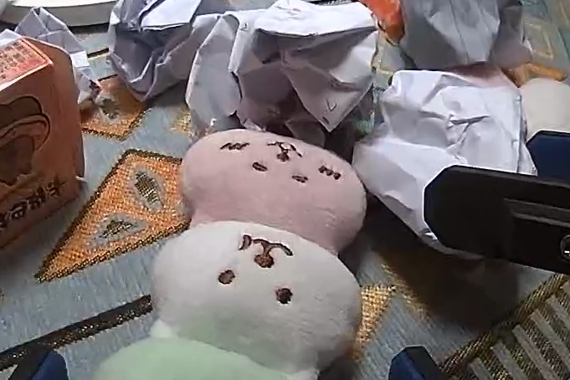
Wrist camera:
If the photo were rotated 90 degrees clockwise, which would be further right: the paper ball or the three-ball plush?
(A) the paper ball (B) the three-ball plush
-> A
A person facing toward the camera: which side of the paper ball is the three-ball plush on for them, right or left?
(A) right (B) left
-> A
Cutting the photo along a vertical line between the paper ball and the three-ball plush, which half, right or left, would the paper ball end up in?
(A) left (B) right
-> B
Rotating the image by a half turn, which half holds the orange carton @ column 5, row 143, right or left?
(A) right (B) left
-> A
